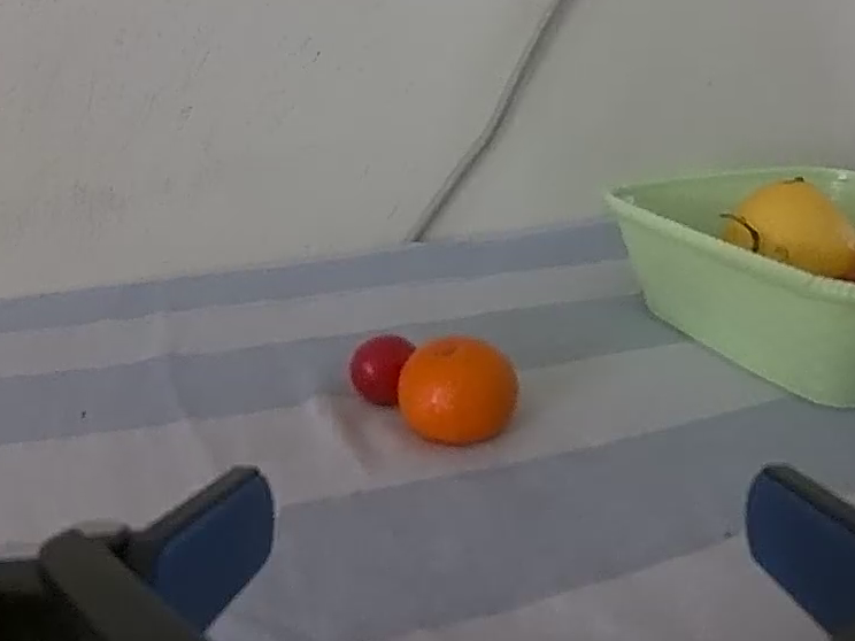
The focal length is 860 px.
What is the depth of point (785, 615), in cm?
19.9
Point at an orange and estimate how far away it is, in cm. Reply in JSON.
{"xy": [459, 391], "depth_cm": 26.4}
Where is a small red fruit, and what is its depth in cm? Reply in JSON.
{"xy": [376, 364], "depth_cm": 28.8}
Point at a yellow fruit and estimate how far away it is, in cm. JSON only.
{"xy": [791, 219], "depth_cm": 35.0}
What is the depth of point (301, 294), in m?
0.41
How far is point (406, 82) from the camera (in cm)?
47.3
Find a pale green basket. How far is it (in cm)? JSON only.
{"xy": [836, 344], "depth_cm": 28.3}
